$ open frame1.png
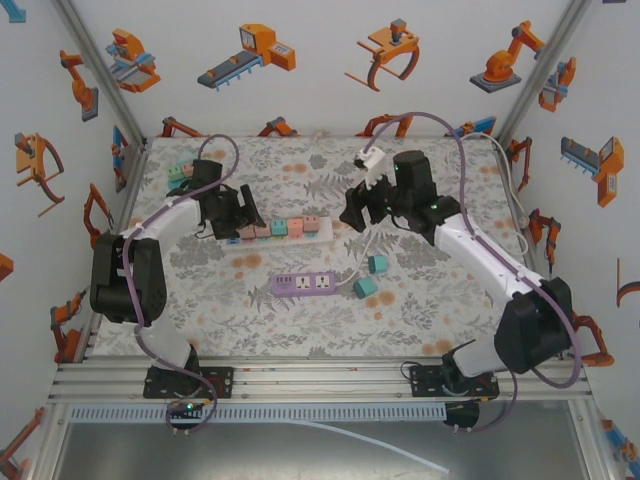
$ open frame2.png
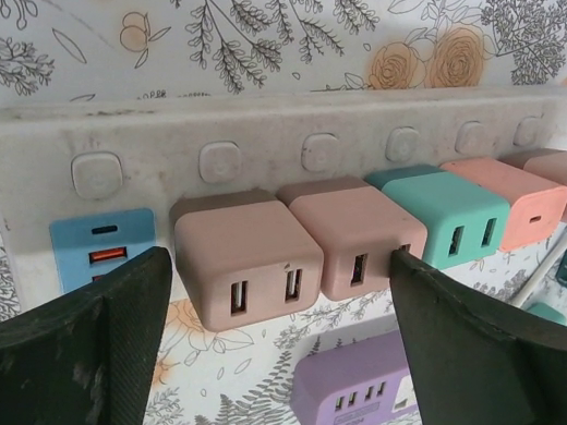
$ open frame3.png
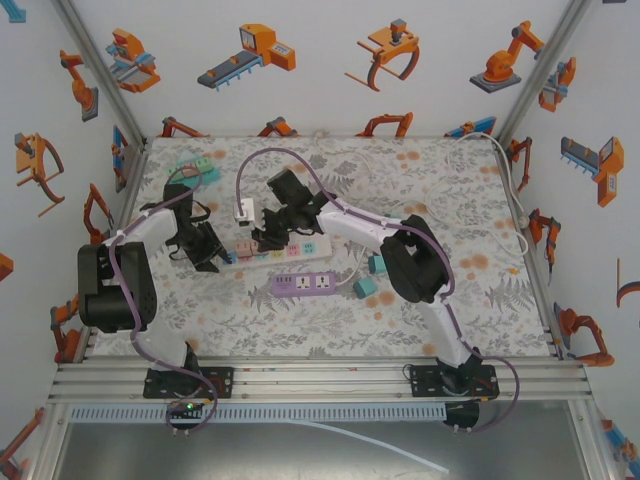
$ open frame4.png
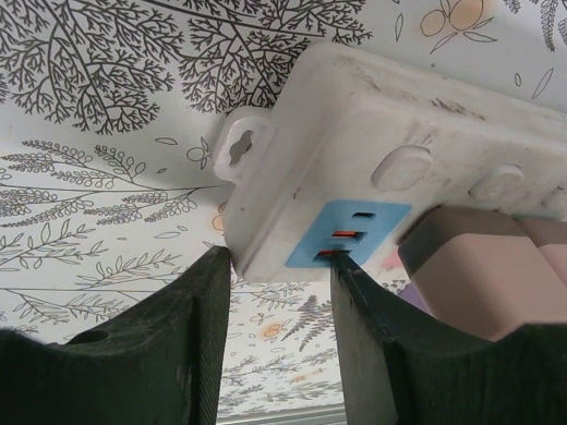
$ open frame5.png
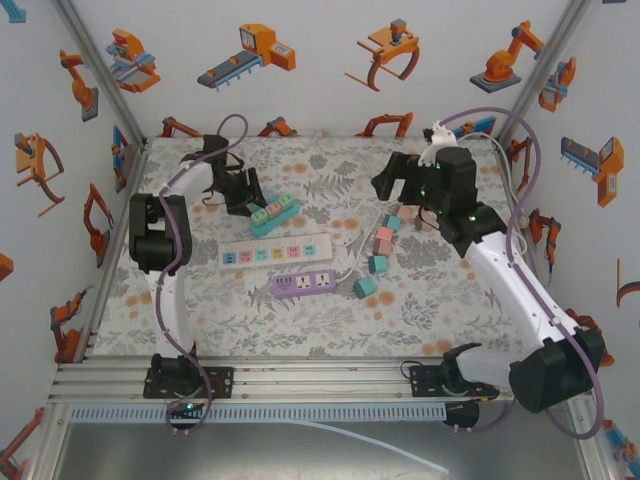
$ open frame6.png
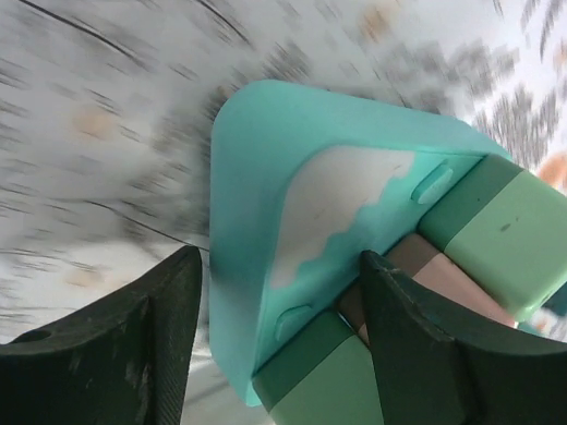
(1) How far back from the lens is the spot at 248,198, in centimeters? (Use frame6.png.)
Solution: Its depth is about 10.8 cm.
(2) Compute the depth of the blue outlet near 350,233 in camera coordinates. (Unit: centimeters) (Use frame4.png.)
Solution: I'd say 14.1 cm.
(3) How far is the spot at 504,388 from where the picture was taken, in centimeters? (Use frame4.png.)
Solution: 3.7 cm, roughly.
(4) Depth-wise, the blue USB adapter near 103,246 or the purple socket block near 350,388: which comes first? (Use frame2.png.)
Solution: The blue USB adapter sits closer.
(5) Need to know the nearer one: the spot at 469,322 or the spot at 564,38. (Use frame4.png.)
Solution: The spot at 469,322 is in front.
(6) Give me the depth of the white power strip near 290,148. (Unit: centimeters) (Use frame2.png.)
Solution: I'd estimate 16.3 cm.
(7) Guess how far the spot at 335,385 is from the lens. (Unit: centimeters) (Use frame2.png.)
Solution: 25.5 cm.
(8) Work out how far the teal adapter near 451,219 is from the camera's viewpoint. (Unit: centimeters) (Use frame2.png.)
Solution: About 15.6 cm.
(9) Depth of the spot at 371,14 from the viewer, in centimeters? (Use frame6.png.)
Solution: Close to 14.4 cm.
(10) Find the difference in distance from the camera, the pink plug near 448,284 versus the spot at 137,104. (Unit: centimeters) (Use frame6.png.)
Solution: 2.2 cm more distance.
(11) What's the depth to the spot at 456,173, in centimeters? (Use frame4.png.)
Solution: That's 12.9 cm.
